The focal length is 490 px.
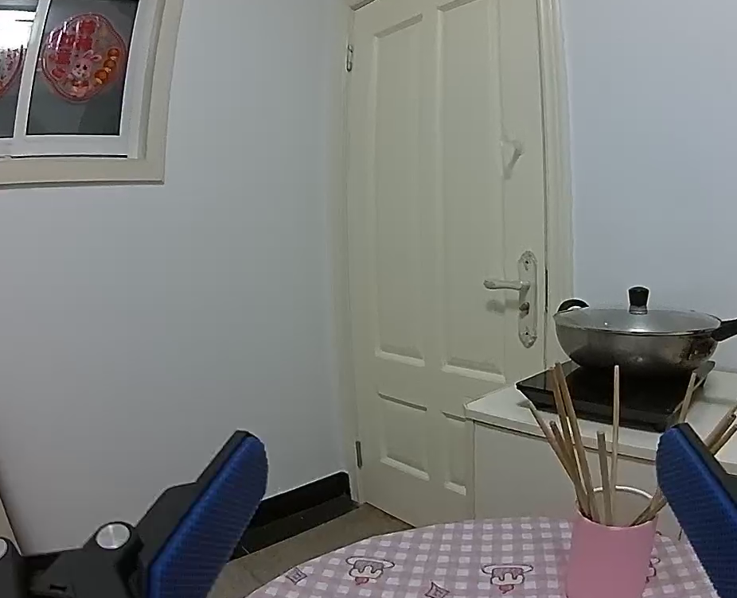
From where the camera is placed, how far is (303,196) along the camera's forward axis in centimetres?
182.5

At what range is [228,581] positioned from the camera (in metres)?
1.41

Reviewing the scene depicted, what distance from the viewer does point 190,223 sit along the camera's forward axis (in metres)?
1.56

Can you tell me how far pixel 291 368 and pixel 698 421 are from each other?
1449 mm

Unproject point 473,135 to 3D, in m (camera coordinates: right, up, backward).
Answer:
(0.296, 0.478, -1.358)

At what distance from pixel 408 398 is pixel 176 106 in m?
1.28

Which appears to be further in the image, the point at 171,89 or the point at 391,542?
the point at 171,89

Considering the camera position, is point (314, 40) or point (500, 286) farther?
point (314, 40)

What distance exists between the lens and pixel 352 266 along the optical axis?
1.84m

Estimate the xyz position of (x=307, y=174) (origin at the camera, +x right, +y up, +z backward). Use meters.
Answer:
(-0.241, 0.468, -1.830)

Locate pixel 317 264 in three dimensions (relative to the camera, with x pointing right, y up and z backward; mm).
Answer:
(-198, 131, -1882)

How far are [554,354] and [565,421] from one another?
910 millimetres

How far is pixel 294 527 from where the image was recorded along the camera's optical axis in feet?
5.78

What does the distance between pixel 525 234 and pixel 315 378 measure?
1024mm

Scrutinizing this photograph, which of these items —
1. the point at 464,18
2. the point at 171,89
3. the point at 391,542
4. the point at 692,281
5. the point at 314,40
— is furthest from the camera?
the point at 314,40

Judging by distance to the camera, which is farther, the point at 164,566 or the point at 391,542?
the point at 391,542

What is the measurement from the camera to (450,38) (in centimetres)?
139.3

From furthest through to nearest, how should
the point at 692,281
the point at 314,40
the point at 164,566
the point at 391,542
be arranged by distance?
the point at 314,40, the point at 692,281, the point at 391,542, the point at 164,566

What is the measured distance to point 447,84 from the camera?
141.7cm

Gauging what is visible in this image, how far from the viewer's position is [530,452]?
72.6cm

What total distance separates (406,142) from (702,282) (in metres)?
1.03

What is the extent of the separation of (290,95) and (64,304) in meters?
1.10

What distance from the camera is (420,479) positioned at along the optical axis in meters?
1.68
